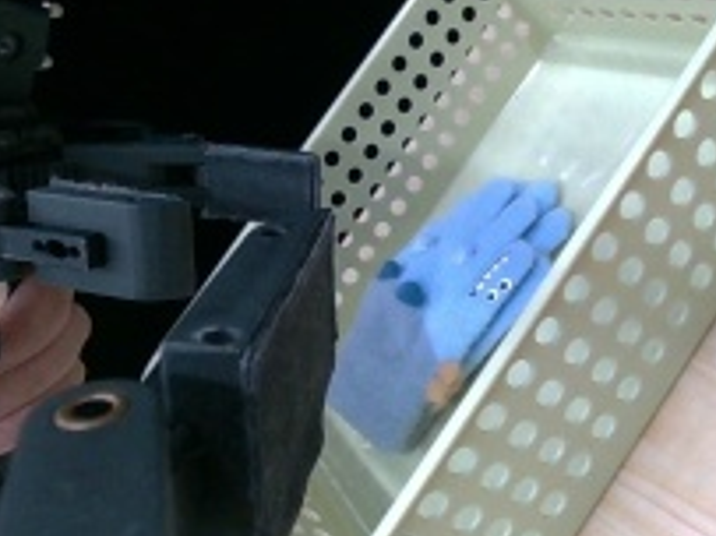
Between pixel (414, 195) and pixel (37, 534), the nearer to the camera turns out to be pixel (37, 534).
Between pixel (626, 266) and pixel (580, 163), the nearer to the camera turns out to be pixel (626, 266).
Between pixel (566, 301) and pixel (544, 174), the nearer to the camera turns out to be pixel (566, 301).
